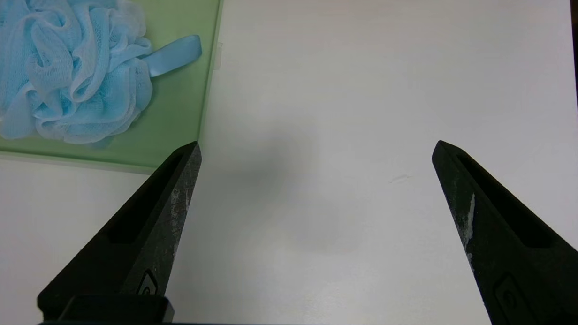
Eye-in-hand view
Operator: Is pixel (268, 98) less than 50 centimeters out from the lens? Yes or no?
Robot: Yes
